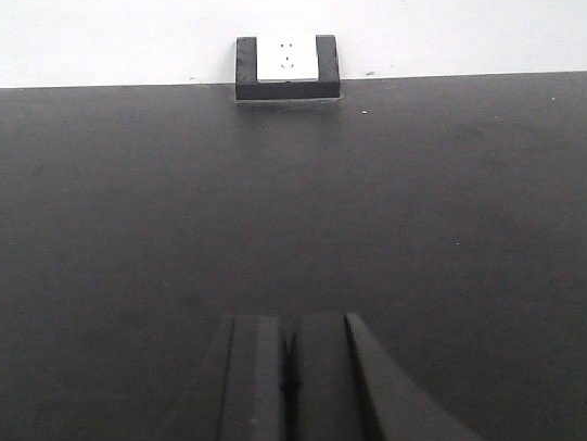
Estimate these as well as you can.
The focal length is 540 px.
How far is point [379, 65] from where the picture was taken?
81.9 centimeters.
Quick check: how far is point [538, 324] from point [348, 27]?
56.7 centimeters.
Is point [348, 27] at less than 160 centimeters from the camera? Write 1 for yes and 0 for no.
1
